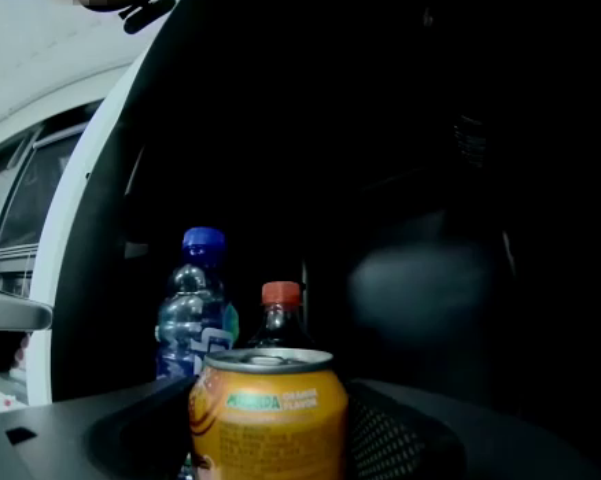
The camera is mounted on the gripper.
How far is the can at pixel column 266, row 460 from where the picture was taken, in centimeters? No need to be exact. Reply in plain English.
The can at pixel column 266, row 460 is at a depth of 4 cm.
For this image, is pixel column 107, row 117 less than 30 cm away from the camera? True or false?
false
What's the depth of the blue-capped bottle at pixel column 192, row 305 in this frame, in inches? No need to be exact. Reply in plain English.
From the viewpoint of this photo, the blue-capped bottle at pixel column 192, row 305 is 5 in away.
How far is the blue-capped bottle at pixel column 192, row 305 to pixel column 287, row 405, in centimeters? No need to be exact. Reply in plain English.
Pixel column 287, row 405 lies at a distance from the blue-capped bottle at pixel column 192, row 305 of about 10 cm.
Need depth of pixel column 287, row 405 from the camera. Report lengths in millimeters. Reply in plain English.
Measured from the camera, pixel column 287, row 405 is 52 mm away.
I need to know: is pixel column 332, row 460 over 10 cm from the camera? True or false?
false
